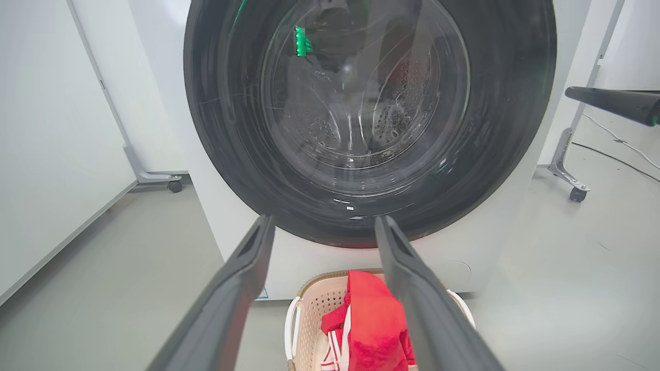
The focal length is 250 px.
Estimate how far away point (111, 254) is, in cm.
77.4
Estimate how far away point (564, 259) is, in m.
0.682
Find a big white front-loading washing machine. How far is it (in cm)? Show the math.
Pixel: (356, 106)
Edges: (183, 149), (540, 149)
Size in the image = 540 − 183 = 357 px
True size ≈ 56.6 cm
Depth = focal length × true size / size in the image = 250 × 56.6 / 357 = 39.6 cm
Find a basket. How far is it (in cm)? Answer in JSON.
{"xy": [319, 298], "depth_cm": 49.9}
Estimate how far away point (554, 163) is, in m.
1.000
